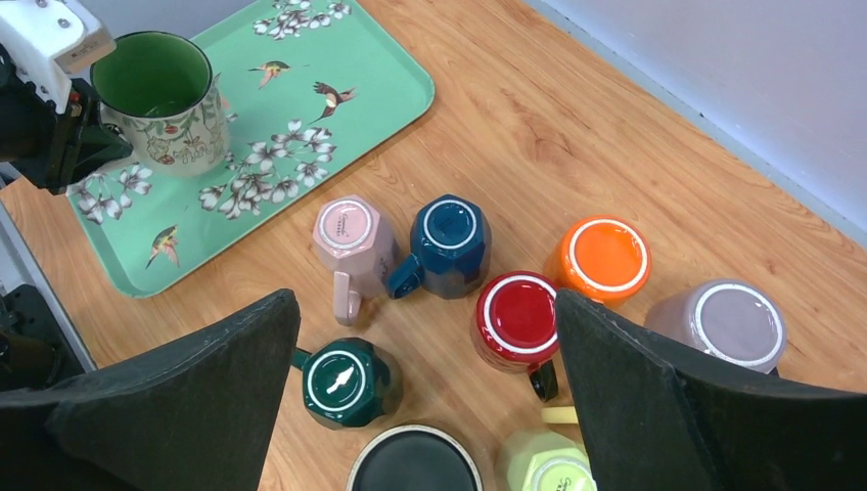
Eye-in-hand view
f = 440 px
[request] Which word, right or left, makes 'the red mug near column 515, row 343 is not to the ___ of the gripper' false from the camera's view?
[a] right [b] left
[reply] a
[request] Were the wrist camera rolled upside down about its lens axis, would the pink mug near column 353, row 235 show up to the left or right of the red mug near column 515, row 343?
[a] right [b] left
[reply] a
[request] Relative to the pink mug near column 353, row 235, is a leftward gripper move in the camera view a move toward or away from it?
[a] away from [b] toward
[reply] b
